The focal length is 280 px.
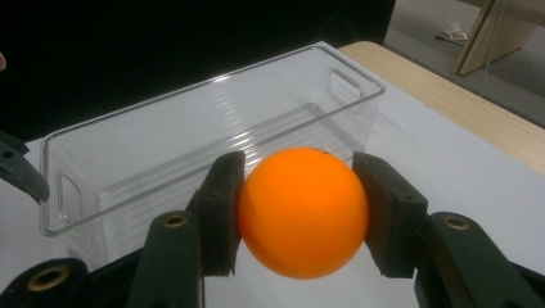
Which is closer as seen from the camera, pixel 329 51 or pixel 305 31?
pixel 329 51

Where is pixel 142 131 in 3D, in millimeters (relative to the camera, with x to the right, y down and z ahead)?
(-115, -20, 247)

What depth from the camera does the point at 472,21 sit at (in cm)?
202.1

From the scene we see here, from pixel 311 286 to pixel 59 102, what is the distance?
1.120 metres

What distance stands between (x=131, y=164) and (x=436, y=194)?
28.1 centimetres

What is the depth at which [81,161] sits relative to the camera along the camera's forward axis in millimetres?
235

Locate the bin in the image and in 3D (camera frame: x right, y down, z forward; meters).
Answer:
[194, 159], at (-0.078, 0.006, 0.284)

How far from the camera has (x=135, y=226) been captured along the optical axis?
19.4cm

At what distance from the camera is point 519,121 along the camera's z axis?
0.337 metres

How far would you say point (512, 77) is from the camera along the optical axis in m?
1.510

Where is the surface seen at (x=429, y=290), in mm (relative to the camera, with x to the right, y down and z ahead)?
(36, 31, 63)

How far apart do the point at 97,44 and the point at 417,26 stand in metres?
2.054

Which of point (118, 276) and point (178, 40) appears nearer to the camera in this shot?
point (118, 276)

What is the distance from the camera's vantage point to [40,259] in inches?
8.70

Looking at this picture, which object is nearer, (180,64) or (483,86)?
(180,64)

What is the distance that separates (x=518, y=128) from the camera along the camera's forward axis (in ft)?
1.076

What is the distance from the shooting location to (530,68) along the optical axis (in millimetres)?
1554

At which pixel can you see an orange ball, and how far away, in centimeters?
[302,212], 6.6 centimeters

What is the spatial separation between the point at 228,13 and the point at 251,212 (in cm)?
108.5
